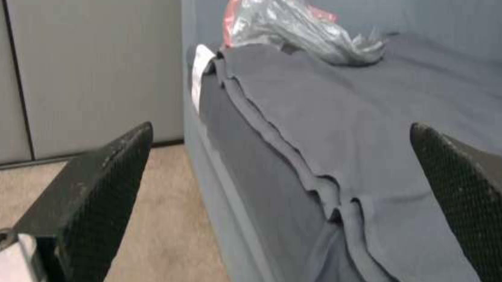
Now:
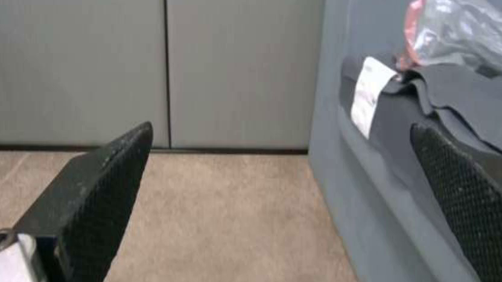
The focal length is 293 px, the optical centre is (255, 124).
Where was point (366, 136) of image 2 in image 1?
[198, 113]
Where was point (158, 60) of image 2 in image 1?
[6, 70]
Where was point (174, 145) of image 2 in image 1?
[37, 156]
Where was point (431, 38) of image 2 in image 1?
[244, 24]
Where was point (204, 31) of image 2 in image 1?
[59, 35]
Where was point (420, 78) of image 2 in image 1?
[222, 57]
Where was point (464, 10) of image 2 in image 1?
[272, 0]
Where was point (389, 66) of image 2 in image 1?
[212, 50]
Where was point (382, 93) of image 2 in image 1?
[203, 73]
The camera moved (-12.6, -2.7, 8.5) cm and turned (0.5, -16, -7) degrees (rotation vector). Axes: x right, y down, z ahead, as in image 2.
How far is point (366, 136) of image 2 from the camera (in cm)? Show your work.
Same point in image 1: (198, 113)
Lens distortion: small
Without the rotation = (198, 113) rotated by (-0.5, 16, 7) degrees = (282, 114)
Shift in x = 282 - 366 = -84 px
Pixels from centre = 282 - 255 = 27 px
Depth = (focal length * move right - pixels from centre * move ahead) / shift = (293 * (-12.6) - 27 * 8.5) / (-84) = (-3691.8 - 229.5) / (-84) = -3921.3 / (-84) = 46.7 cm
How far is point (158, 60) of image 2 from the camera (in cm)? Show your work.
Same point in image 1: (6, 70)
Lens distortion: small, but non-square pixels can throw off triangulation
Depth ≈ 80.3 cm
